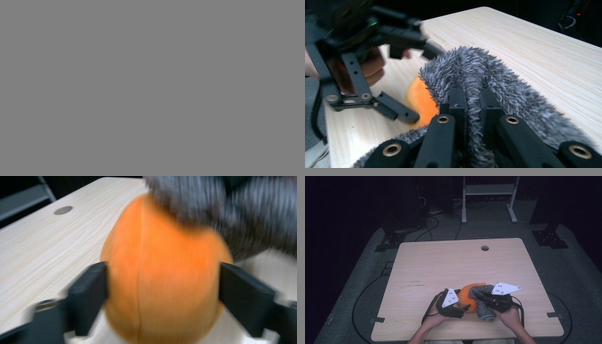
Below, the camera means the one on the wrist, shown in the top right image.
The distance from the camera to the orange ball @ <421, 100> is 12 centimetres.
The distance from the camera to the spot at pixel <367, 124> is 23 centimetres.
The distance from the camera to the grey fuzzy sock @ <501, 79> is 10 centimetres.
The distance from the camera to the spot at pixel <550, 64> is 34 centimetres.
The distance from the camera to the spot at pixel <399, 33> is 16 centimetres.
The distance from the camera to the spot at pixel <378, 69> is 20 centimetres.
